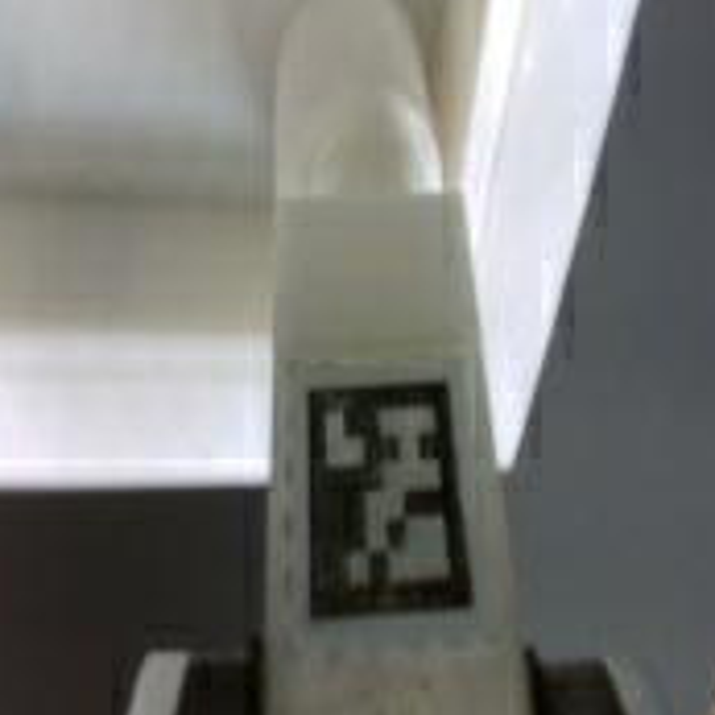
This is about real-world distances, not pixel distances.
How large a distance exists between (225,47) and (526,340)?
76 millimetres

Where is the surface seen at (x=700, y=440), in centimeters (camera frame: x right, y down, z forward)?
(11.3, 1.5, 21.8)

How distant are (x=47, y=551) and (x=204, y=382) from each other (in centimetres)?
9.4

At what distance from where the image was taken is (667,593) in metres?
0.255

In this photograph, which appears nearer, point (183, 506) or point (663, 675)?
point (183, 506)

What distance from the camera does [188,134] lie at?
0.477 ft

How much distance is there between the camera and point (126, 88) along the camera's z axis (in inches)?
5.50

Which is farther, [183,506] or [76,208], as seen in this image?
[183,506]

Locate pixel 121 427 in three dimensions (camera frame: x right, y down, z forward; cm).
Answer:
(-5.2, 0.9, 14.4)

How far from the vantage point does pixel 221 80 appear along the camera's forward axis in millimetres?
141

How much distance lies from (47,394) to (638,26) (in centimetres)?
14.0

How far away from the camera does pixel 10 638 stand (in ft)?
0.722

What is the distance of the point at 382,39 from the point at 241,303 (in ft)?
0.146

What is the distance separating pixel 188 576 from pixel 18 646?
0.199 ft

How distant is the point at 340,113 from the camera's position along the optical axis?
117 millimetres

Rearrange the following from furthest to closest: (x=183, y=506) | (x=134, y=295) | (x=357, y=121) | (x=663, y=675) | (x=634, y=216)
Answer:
(x=663, y=675) → (x=183, y=506) → (x=634, y=216) → (x=134, y=295) → (x=357, y=121)

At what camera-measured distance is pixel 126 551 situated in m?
0.208

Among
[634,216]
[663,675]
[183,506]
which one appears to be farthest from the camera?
[663,675]

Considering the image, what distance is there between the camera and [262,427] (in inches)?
5.88

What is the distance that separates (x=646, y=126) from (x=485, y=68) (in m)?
0.067

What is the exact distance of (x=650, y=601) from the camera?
256 mm

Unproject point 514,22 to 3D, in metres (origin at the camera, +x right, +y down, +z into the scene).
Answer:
(0.028, -0.033, 0.115)

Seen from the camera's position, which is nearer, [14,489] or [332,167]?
[332,167]
